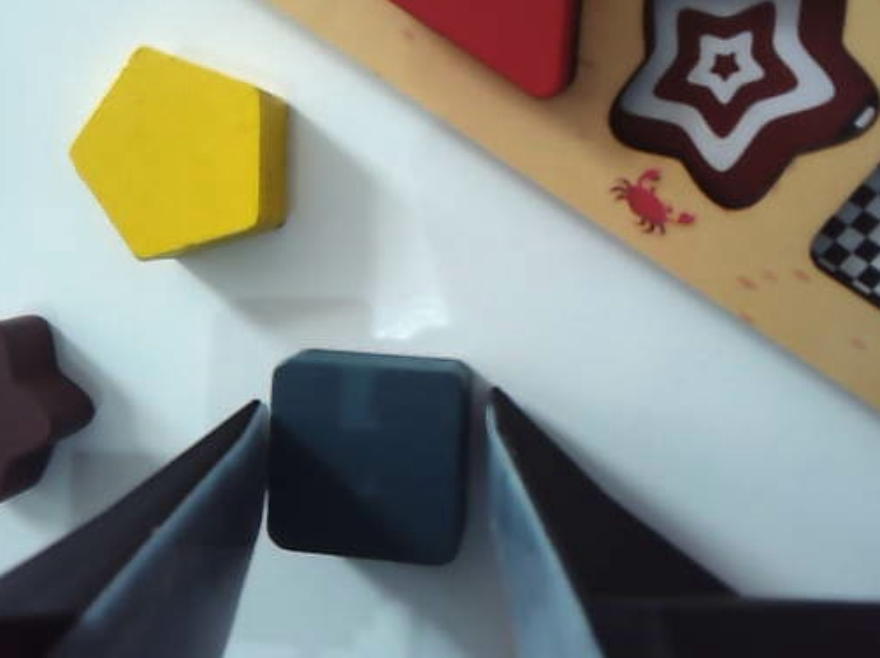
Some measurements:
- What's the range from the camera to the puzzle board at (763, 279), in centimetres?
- 11.8 cm
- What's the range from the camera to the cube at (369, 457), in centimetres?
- 11.6 cm
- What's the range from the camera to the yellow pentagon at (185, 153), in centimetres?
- 13.0 cm
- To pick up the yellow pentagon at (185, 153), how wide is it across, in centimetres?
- 3.5 cm
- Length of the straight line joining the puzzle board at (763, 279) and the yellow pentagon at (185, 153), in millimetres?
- 92 mm
